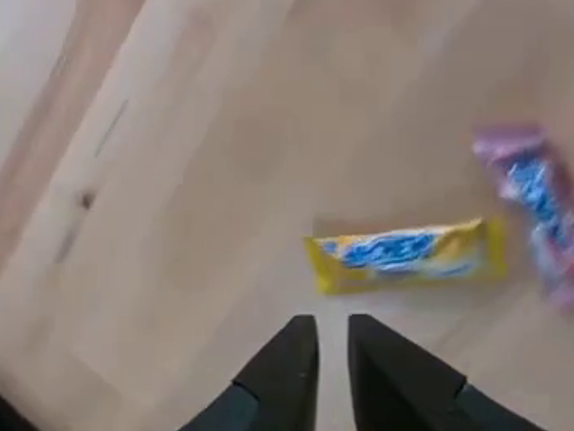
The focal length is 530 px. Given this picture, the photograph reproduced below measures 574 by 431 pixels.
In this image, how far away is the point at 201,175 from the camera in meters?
0.192

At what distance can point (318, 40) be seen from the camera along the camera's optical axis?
0.170 metres

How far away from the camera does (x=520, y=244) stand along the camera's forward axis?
0.163 meters

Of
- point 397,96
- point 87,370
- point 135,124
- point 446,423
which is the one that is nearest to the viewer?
point 446,423

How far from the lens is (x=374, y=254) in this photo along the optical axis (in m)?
0.176

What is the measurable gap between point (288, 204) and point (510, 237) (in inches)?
2.84

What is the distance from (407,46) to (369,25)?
0.044ft

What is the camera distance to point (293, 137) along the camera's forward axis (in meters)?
0.179

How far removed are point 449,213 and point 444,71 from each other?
1.68 inches

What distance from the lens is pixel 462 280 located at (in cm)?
17.1

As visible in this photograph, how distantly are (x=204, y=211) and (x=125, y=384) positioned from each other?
8.8 centimetres

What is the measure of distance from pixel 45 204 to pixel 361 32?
0.141 m

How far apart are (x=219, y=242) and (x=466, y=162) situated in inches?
3.53

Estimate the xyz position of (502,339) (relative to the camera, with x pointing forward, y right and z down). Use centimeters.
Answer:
(17.1, 7.0, 4.1)

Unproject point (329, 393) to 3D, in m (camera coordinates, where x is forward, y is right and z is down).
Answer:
(0.194, 0.016, 0.066)

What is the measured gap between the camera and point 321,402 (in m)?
0.196

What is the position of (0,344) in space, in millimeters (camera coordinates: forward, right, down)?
(241, -132, 59)

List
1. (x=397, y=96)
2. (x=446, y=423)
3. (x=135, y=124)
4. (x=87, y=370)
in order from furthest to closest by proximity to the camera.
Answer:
(x=87, y=370), (x=135, y=124), (x=397, y=96), (x=446, y=423)

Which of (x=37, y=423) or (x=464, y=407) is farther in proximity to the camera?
(x=37, y=423)

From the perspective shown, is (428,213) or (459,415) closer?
(459,415)

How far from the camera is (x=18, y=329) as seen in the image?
0.236 metres

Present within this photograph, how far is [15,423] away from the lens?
0.244 m

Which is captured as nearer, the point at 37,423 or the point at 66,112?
the point at 66,112
